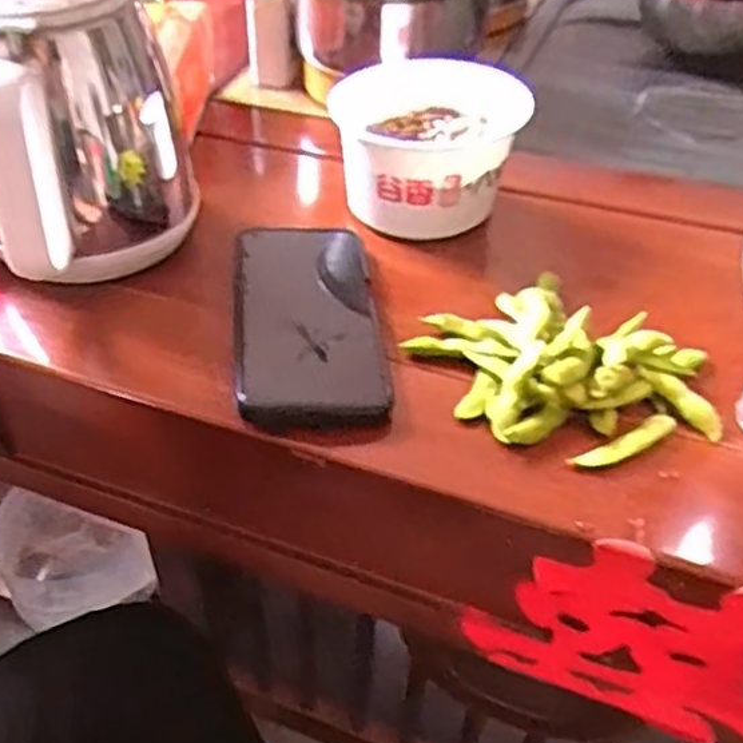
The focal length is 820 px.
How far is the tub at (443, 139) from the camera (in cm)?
52.2
